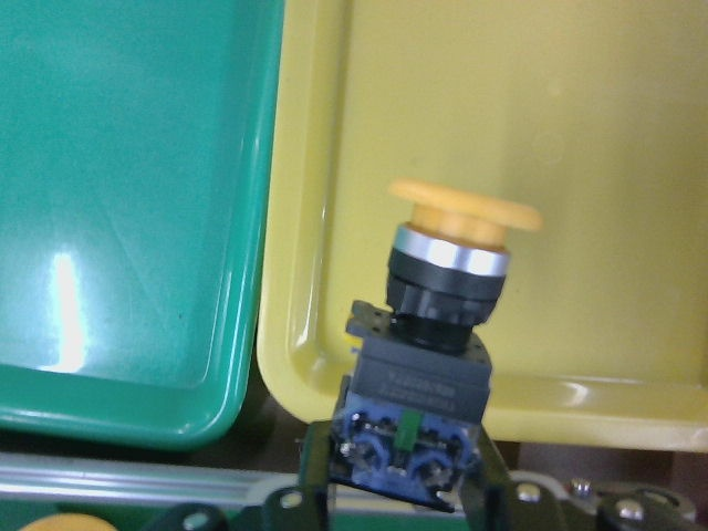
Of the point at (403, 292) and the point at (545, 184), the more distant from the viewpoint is the point at (545, 184).
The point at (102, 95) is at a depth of twenty-five centimetres.
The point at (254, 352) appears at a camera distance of twenty-five centimetres.
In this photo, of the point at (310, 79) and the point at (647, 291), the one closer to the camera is the point at (310, 79).
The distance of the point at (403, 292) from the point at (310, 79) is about thirteen centimetres.
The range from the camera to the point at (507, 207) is fourteen centimetres.
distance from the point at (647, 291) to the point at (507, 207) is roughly seventeen centimetres
